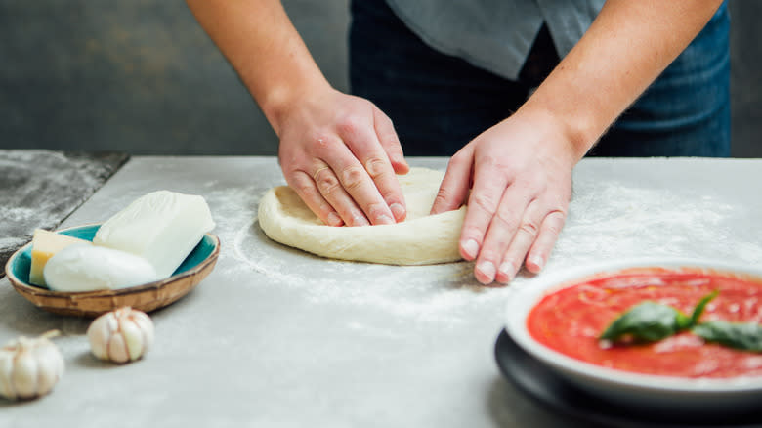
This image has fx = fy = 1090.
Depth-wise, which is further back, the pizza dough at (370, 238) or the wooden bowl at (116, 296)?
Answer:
pizza dough
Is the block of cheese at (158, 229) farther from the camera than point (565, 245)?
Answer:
no
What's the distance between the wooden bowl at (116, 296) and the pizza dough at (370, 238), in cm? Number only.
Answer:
26.9
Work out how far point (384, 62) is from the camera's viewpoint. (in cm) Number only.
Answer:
151.9
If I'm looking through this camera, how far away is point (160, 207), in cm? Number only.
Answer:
98.5
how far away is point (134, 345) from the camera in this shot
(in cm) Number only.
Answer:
89.2
